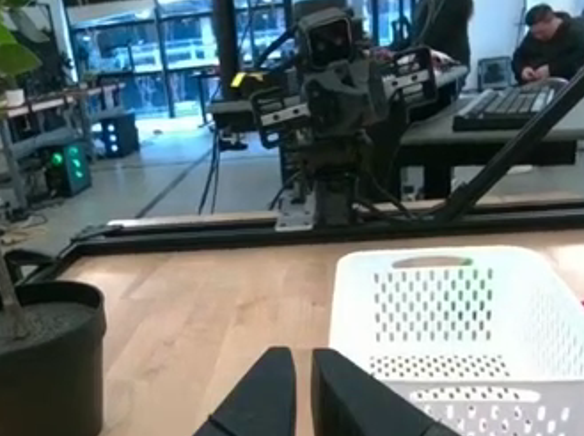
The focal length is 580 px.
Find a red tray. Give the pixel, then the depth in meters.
Not in this picture.
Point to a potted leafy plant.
(18, 371)
